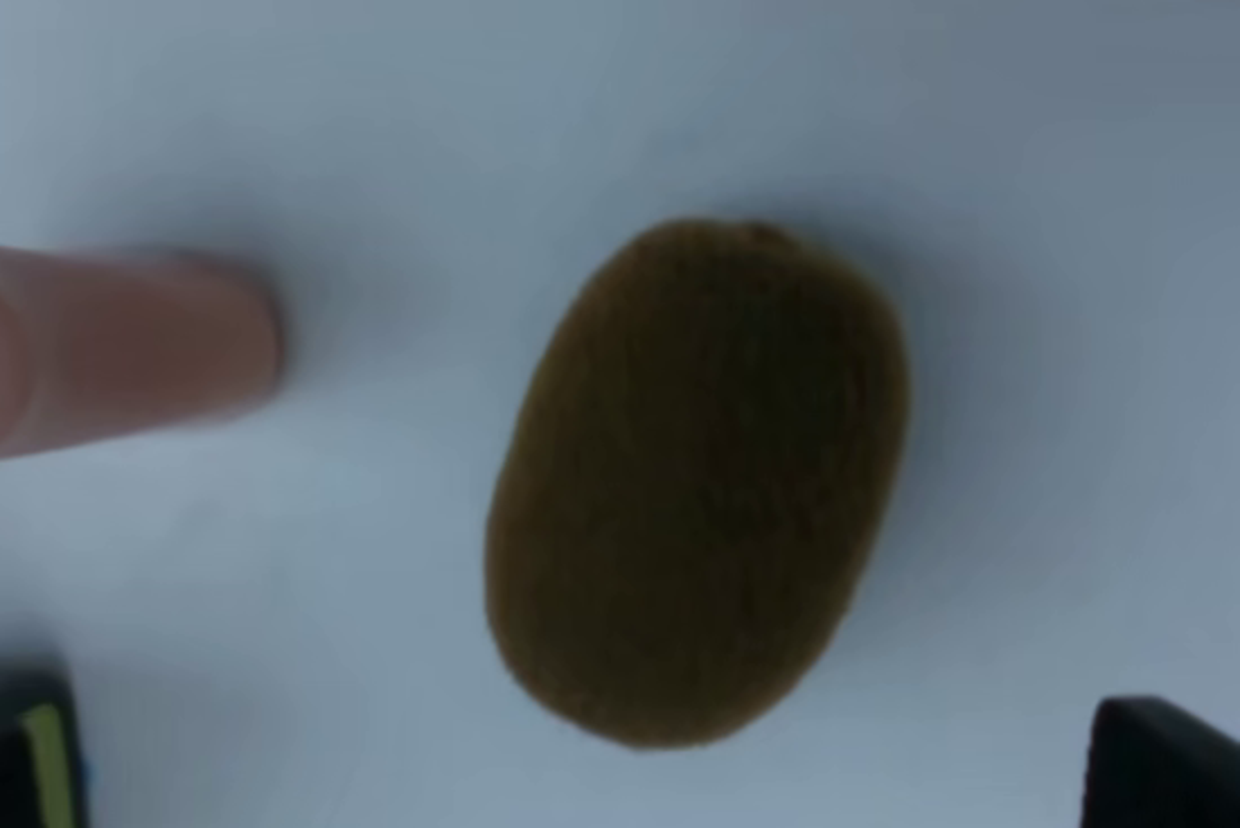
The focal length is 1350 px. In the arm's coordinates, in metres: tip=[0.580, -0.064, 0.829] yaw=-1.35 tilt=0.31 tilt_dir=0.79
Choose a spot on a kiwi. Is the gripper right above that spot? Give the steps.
Kiwi: at (700, 483)
Where the gripper would land: (638, 598)
Error right in the picture ≈ 0.008 m
Error up in the picture ≈ 0.016 m
Picture right, in the arm's axes = (cos(yaw), sin(yaw)) = (cos(-1.35), sin(-1.35)) = (0.219, -0.976)
Picture up, in the arm's axes = (-sin(yaw), cos(yaw)) = (0.976, 0.219)
Move = error right × picture right + error up × picture up = 0.008 × (0.219, -0.976) + 0.016 × (0.976, 0.219) = (0.017, -0.004) m
Goal = tip + move = (0.580, -0.064) + (0.017, -0.004) = (0.597, -0.068) m
Length of the move = √(0.017² + (-0.004)²) = 0.017 m
Lined up (within 0.02 m)? 0.017 < 0.02, so yes
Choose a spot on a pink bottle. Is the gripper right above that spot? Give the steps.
Pink bottle: at (1, 359)
Where the gripper would land: (638, 598)
Error right in the picture ≈ -0.067 m
Error up in the picture ≈ 0.036 m
Picture right, in the arm's axes = (cos(yaw), sin(yaw)) = (cos(-1.35), sin(-1.35)) = (0.219, -0.976)
Picture up, in the arm's axes = (-sin(yaw), cos(yaw)) = (0.976, 0.219)
Move = error right × picture right + error up × picture up = -0.067 × (0.219, -0.976) + 0.036 × (0.976, 0.219) = (0.020, 0.073) m
Goal = tip + move = (0.580, -0.064) + (0.020, 0.073) = (0.600, 0.009) m
Length of the move = √(0.020² + 0.073²) = 0.076 m
Lined up (within 0.02 m)? 0.076 ≥ 0.02, so no
